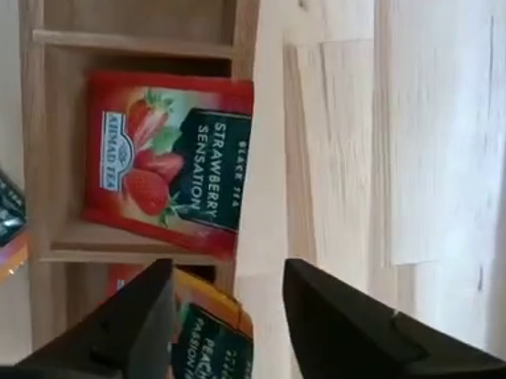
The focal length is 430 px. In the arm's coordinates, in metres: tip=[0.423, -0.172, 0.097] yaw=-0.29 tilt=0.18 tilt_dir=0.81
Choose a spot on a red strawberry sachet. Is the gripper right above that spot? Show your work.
Red strawberry sachet: pixel (168, 161)
Where the gripper would land: (211, 221)
Gap right in the image: about -0.016 m
Gap up in the image: about 0.021 m
Image right, in the arm's axes = (cos(yaw), sin(yaw)) = (cos(-0.29), sin(-0.29)) = (0.958, -0.286)
Image up, in the arm's axes = (-sin(yaw), cos(yaw)) = (0.286, 0.958)
Move = gap right * image right + gap up * image up = -0.016 * (0.958, -0.286) + 0.021 * (0.286, 0.958) = (-0.009, 0.025) m
Target = tip + move = (0.423, -0.172) + (-0.009, 0.025) = (0.414, -0.147) m
Length of the move = sqrt((-0.009)^2 + 0.025^2) = 0.027 m
Lined up (within 0.02 m)? 0.027 >= 0.02, so no
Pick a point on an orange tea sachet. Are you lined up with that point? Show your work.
Orange tea sachet: pixel (208, 346)
Where the gripper would land: (211, 221)
Gap right in the image: about -0.002 m
Gap up in the image: about -0.047 m
Image right, in the arm's axes = (cos(yaw), sin(yaw)) = (cos(-0.29), sin(-0.29)) = (0.958, -0.286)
Image up, in the arm's axes = (-sin(yaw), cos(yaw)) = (0.286, 0.958)
Move = gap right * image right + gap up * image up = -0.002 * (0.958, -0.286) + (-0.047) * (0.286, 0.958) = (-0.015, -0.044) m
Target = tip + move = (0.423, -0.172) + (-0.015, -0.044) = (0.408, -0.216) m
Length of the move = sqrt((-0.015)^2 + (-0.044)^2) = 0.046 m
Lined up (within 0.02 m)? 0.046 >= 0.02, so no
